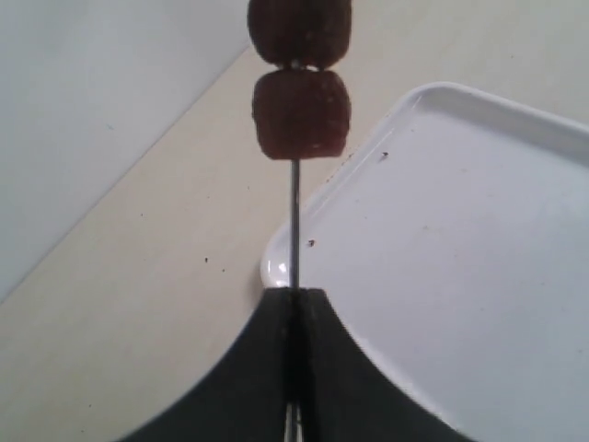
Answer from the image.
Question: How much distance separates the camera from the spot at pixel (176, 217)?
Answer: 37.4 cm

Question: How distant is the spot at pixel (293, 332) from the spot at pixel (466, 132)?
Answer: 24.8 cm

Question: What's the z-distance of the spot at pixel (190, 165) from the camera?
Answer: 40.4 cm

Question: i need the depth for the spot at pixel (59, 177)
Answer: 40.8 cm

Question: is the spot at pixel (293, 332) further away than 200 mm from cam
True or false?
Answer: False

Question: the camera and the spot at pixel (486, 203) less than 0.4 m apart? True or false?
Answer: True

